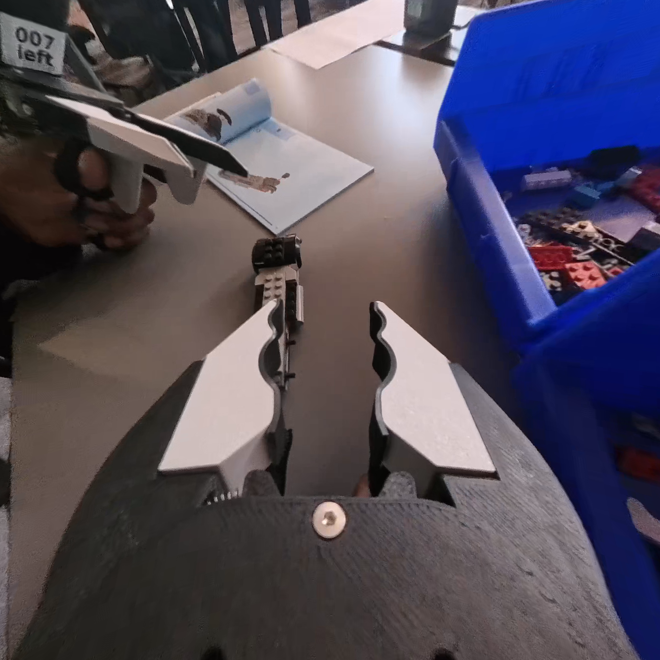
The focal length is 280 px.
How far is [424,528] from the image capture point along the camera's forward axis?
0.050 metres

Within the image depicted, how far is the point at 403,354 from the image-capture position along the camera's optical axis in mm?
98

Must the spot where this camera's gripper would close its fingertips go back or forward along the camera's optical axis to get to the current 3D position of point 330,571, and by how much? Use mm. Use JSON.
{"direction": "back", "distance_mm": 109}

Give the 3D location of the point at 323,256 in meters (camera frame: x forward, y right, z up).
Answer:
(0.236, -0.005, 0.063)

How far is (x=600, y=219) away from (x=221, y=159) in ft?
0.987

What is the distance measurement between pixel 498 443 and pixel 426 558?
36 millimetres

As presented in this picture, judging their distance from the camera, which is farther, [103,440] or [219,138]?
[219,138]

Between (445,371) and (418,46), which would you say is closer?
(445,371)

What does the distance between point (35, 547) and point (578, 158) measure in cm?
47.9

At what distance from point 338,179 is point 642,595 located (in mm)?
318

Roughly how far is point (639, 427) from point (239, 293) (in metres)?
0.258

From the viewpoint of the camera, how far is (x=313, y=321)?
0.205 meters

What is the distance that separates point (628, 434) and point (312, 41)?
70.4 centimetres

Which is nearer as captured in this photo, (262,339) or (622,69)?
(262,339)

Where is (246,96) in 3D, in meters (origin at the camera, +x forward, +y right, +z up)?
(0.339, -0.102, 0.286)

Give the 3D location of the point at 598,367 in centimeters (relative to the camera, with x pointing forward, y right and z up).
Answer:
(11.4, 11.0, -1.5)

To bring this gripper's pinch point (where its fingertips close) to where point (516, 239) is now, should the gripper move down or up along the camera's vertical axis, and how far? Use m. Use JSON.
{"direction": "up", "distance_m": 0.034}

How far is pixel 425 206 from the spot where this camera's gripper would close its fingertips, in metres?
0.159

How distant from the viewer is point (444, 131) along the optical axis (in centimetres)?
21.4

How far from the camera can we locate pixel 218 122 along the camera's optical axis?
1.090ft

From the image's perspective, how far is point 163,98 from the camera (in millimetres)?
476

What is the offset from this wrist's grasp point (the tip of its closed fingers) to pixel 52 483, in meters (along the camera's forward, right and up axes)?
(0.022, -0.174, -0.111)

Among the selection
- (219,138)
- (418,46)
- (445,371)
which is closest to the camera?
(445,371)

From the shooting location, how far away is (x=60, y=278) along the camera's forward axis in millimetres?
277

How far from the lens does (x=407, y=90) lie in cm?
35.7

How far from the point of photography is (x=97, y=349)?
0.734 feet

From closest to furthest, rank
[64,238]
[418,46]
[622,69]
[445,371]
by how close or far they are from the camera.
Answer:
[445,371]
[622,69]
[64,238]
[418,46]
